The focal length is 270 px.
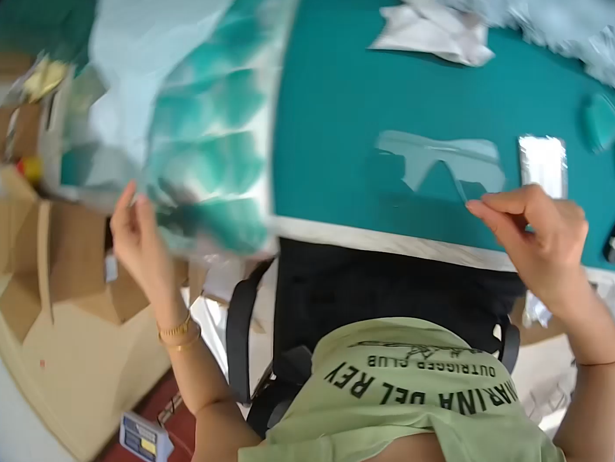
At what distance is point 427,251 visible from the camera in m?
0.27

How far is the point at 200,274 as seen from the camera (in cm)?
94.2

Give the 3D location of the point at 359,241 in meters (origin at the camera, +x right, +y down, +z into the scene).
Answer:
(0.055, 0.011, 0.284)

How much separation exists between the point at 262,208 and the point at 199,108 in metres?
0.14

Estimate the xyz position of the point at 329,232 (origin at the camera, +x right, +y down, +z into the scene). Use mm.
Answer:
(24, 1, 287)

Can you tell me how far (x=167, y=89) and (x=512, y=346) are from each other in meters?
0.68

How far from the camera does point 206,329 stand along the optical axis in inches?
42.15

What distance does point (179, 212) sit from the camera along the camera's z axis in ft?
1.03

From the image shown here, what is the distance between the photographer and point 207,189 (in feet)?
0.94

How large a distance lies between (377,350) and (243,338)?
0.29 metres

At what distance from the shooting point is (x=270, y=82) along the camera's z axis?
0.812 ft

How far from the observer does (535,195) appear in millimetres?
117

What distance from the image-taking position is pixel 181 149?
0.28 meters

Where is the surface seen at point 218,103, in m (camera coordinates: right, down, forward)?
(-0.100, -0.138, 0.261)

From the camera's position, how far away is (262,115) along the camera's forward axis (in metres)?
0.26
